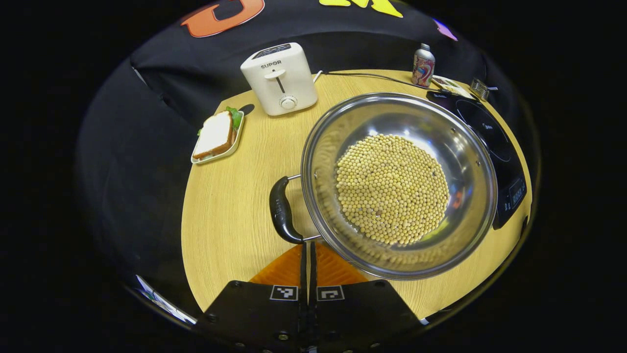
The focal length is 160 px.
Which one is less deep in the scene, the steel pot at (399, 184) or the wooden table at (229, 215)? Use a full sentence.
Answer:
Of the two, the steel pot at (399, 184) and the wooden table at (229, 215), the one nearest the camera is the steel pot.
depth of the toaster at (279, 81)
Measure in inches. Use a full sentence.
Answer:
The distance between the lens and the toaster at (279, 81) is 8.9 in.
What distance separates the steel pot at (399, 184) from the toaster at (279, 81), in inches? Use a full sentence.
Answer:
The distance separating the steel pot at (399, 184) and the toaster at (279, 81) is roughly 10.9 in.
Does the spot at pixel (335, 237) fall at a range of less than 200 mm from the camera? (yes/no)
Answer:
yes
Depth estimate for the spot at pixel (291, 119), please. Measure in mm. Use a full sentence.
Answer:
The distance between the lens and the spot at pixel (291, 119) is 312 mm.
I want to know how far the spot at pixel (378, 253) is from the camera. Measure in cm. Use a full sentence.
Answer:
The spot at pixel (378, 253) is at a depth of 14.9 cm.
